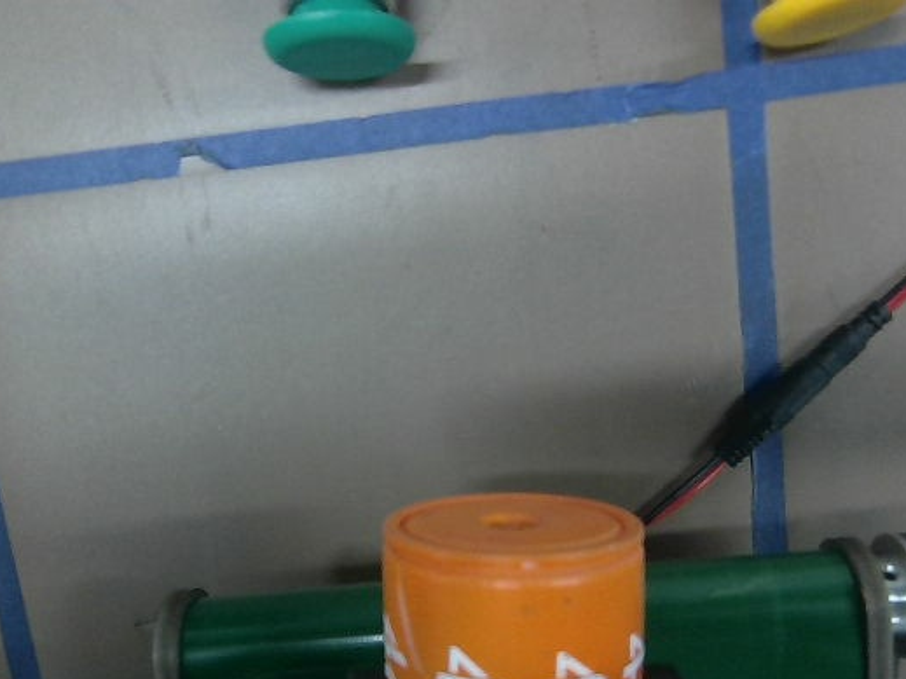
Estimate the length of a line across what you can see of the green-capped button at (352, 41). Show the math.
Actual size ≈ 3.7 cm
Edge pixels: (264, 41), (414, 41)
Apparent size = 414 - 264 = 150 px
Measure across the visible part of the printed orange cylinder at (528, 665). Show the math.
Actual size ≈ 4.4 cm
Edge pixels: (386, 665), (641, 665)
Apparent size = 641 - 386 = 255 px
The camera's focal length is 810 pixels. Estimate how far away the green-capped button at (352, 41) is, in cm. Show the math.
Distance from the camera = focal length × actual size / apparent size = 810 × 3.7 / 150 = 20.0 cm
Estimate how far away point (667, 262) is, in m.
0.232
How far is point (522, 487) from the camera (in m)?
0.246
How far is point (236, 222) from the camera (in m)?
0.236
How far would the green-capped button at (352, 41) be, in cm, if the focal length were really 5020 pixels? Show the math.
Distance from the camera = focal length × actual size / apparent size = 5020 × 3.7 / 150 = 123.8 cm
